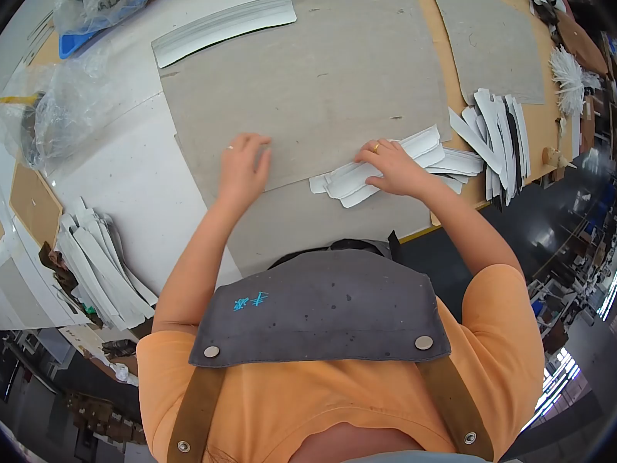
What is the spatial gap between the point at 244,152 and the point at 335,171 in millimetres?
185

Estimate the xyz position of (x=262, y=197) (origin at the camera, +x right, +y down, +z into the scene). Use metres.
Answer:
(-0.088, -0.064, 0.447)

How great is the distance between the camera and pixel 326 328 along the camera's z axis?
18.9cm

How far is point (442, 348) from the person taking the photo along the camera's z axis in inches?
5.69

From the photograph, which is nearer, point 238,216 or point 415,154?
point 238,216

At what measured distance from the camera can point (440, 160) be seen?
1.431 feet

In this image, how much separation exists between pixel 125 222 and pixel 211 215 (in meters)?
0.273

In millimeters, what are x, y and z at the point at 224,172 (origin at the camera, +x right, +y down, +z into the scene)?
(-123, -86, 327)

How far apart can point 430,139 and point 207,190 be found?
458 mm

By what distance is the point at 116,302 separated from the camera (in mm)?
423

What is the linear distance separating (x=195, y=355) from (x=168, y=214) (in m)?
0.341

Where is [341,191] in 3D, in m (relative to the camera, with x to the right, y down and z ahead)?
(0.063, -0.077, 0.451)

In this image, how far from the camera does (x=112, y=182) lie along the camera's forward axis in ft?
1.164

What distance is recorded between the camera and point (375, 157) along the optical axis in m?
0.372

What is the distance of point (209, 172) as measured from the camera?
1.313 feet

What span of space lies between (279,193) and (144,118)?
0.303m

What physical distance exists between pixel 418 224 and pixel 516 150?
0.397 meters

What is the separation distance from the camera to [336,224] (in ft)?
1.561

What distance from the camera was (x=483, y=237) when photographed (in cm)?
27.5

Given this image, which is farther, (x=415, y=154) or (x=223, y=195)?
(x=415, y=154)
